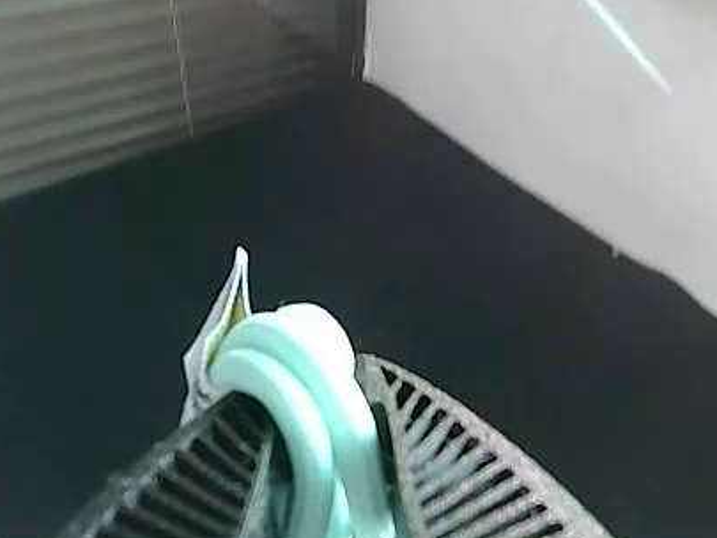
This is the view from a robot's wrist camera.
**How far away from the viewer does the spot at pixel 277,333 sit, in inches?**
Roughly 4.8 inches.

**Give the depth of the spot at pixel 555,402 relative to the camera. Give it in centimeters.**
Depth: 54.6 centimeters.

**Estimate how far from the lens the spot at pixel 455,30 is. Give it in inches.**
I'd estimate 25.6 inches.

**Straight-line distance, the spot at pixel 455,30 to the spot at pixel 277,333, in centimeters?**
Approximately 57.5 centimeters.

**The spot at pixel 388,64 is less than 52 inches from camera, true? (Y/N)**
Y

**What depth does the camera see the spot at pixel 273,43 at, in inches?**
28.7 inches from the camera.

